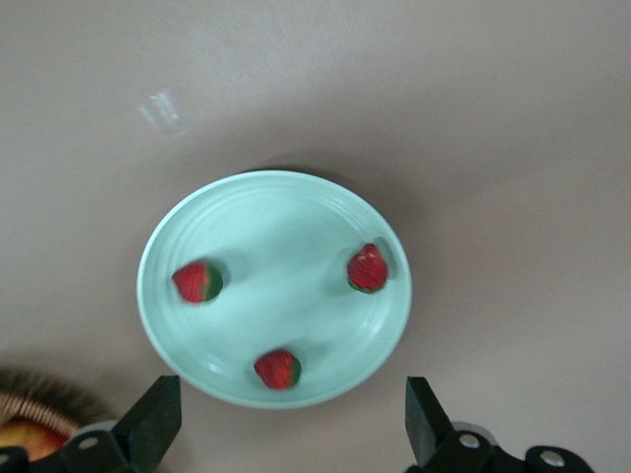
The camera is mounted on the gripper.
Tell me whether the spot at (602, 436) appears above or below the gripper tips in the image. below
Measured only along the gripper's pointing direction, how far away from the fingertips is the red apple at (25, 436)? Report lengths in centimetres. 12.6 cm
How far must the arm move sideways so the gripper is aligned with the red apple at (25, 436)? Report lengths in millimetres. left: 221 mm
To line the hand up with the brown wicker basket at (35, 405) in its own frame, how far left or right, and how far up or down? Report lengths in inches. left: 8.2 in, down: 3.0 in
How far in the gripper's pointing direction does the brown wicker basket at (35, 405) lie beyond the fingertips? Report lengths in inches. 4.8 in
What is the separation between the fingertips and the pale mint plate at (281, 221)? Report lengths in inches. 5.5 in
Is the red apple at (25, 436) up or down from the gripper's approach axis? down
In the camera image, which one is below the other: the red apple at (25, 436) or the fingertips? the red apple at (25, 436)
